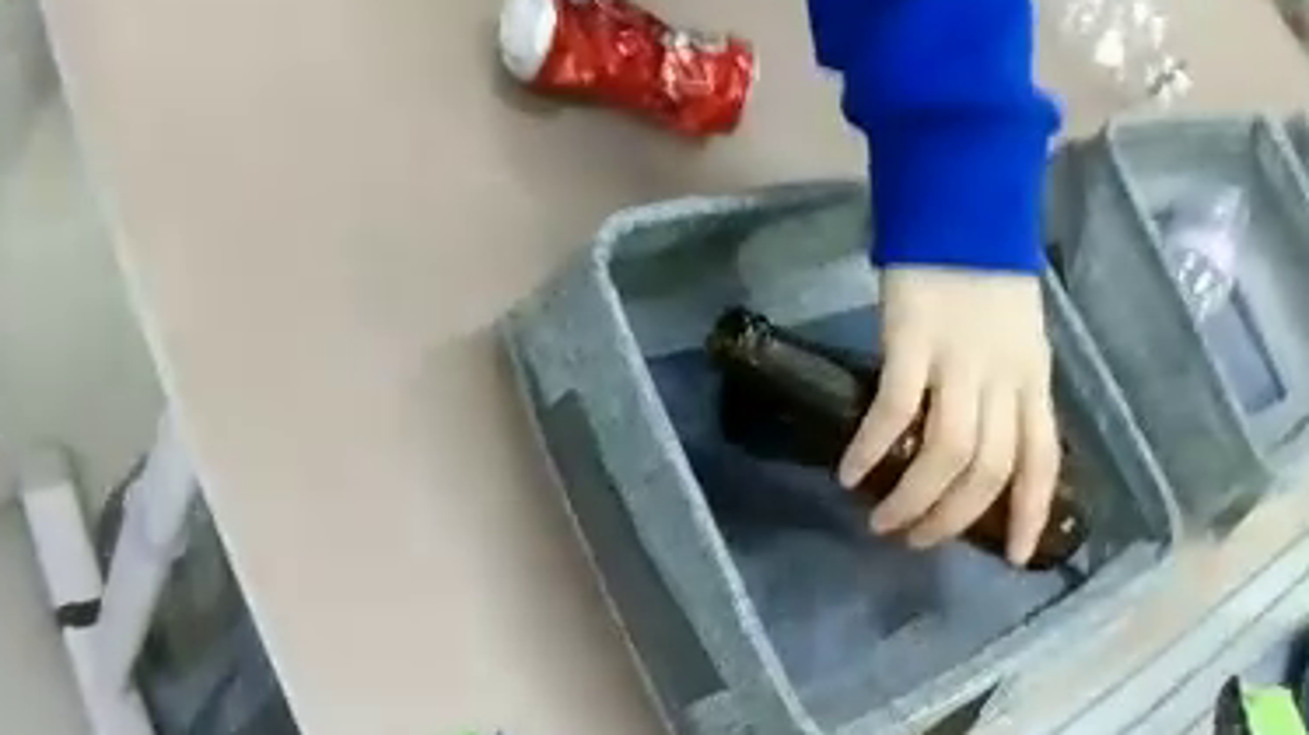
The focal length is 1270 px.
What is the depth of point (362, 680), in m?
0.442
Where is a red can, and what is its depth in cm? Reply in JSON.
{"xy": [628, 54], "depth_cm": 60.2}
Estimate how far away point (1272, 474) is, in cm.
62.5
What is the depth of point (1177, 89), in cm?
97.3
